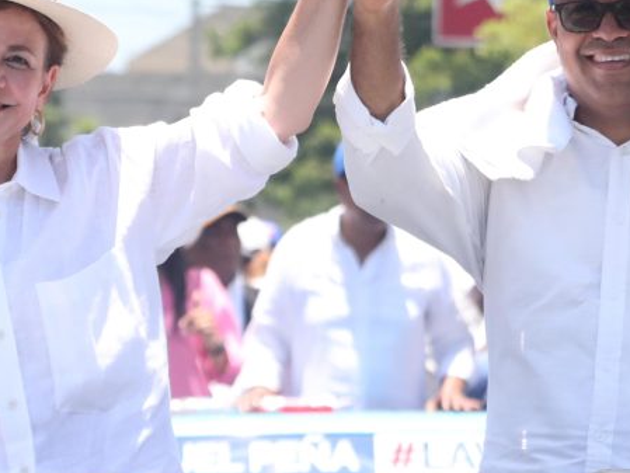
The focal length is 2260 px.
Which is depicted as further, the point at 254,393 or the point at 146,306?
the point at 254,393

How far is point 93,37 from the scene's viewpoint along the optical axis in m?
4.11

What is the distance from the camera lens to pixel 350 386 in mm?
7289

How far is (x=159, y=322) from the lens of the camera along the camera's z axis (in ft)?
12.8

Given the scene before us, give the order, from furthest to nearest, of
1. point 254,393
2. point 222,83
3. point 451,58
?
point 222,83
point 451,58
point 254,393

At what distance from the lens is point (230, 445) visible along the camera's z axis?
18.8 ft

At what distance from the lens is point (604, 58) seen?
388 centimetres

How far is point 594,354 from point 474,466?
1.83 meters

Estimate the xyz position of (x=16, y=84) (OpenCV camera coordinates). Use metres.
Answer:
(-0.51, -0.26, 3.87)

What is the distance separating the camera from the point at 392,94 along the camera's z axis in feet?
12.4

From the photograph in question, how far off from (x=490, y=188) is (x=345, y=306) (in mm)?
3403

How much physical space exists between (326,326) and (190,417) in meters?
1.51

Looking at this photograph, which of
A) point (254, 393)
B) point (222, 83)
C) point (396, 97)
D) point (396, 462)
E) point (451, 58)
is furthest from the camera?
point (222, 83)

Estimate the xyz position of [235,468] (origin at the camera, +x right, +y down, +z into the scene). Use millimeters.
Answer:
(-199, 577, 5664)

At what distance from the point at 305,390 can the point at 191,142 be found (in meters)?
3.53

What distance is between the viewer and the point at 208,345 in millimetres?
8222

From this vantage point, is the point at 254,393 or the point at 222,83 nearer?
the point at 254,393

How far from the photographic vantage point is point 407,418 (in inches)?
224

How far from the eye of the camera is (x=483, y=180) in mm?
3976

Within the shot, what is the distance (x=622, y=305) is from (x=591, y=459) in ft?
0.86

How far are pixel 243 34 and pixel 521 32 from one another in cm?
2095

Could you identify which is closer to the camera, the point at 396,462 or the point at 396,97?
the point at 396,97

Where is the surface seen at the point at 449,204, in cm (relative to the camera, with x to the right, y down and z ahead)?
(23, -6, 392)
